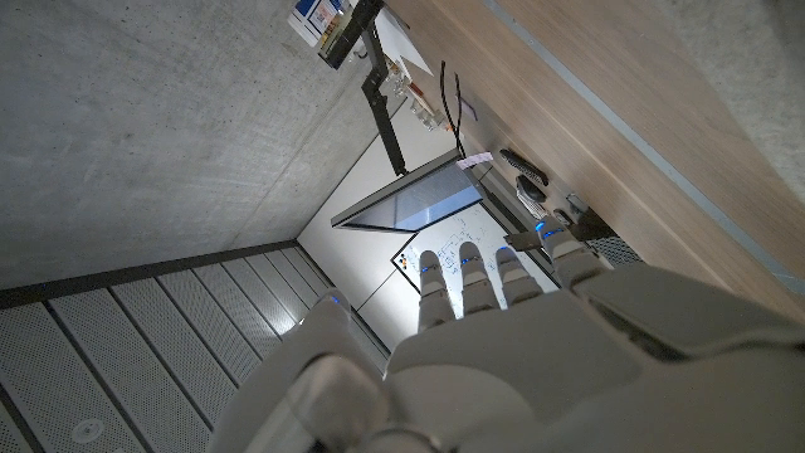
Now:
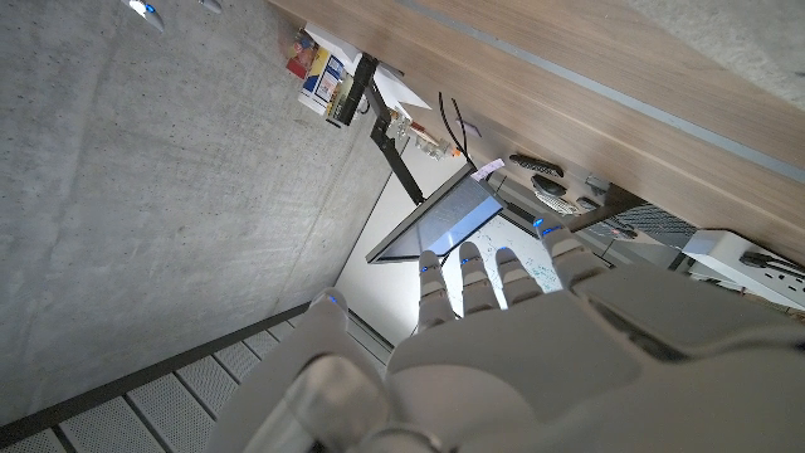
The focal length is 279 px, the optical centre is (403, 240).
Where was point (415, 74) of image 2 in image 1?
[421, 32]
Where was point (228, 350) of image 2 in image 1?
[174, 276]
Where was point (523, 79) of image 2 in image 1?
[532, 77]
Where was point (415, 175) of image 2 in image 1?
[400, 143]
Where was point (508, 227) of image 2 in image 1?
[484, 216]
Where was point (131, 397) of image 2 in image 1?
[53, 305]
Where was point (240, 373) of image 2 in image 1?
[185, 302]
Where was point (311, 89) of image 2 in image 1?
[304, 13]
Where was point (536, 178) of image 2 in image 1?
[521, 178]
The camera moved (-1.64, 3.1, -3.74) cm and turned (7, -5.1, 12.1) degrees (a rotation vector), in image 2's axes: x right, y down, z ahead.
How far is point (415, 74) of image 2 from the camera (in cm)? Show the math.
Same point in image 1: (421, 32)
Lens distortion: small, but non-square pixels can throw off triangulation
Depth ≈ 62.6 cm
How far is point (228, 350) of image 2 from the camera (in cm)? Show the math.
Same point in image 1: (174, 276)
Lens distortion: small, but non-square pixels can throw off triangulation
Depth ≈ 164.0 cm
